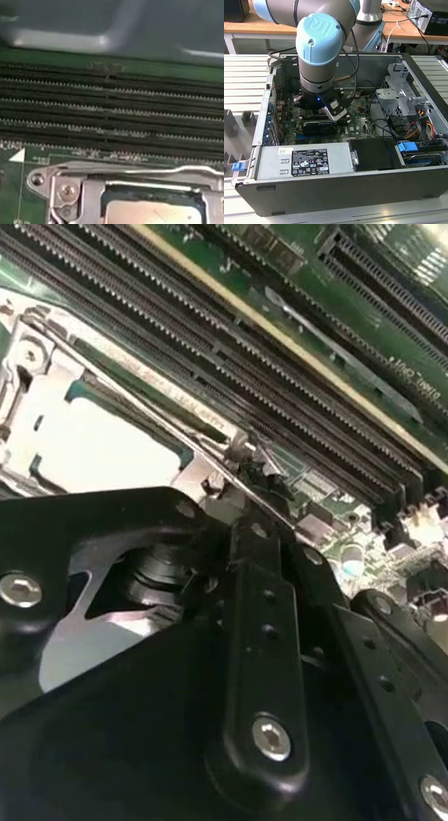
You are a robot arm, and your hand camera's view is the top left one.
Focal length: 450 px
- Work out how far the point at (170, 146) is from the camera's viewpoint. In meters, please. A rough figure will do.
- Somewhere near 0.20 m.
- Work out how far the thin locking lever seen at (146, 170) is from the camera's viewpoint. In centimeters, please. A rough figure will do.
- Somewhere near 19 cm.
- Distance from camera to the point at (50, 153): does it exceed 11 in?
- no
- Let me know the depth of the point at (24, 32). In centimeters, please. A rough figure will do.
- Looks like 21 cm.
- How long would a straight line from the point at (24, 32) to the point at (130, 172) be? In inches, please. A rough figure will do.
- Just about 3 in.
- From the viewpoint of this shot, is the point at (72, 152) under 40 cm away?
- yes
